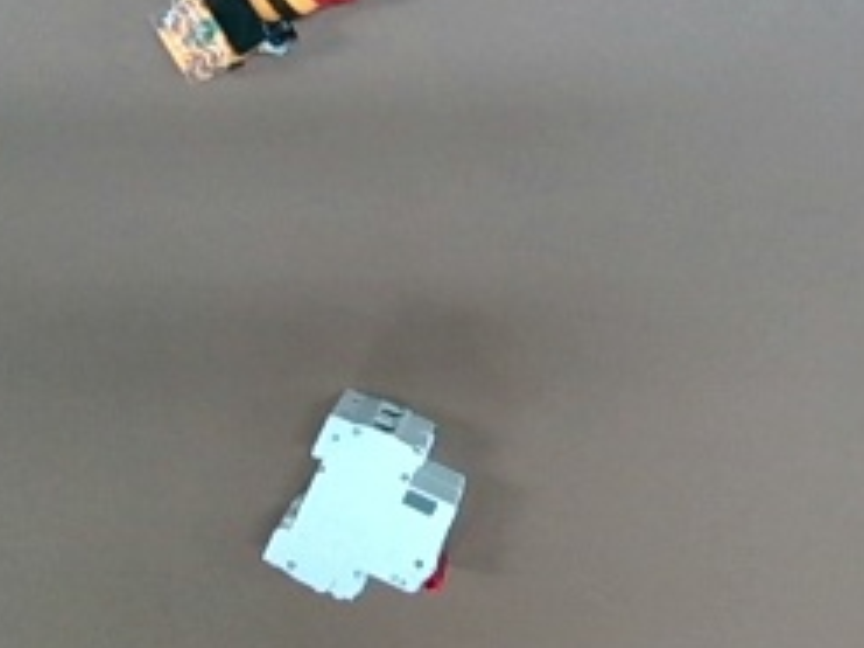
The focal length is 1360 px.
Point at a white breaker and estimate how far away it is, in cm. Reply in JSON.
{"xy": [376, 513], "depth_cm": 56.6}
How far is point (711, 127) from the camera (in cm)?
57.3
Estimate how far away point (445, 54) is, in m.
0.570
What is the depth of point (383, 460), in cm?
56.4
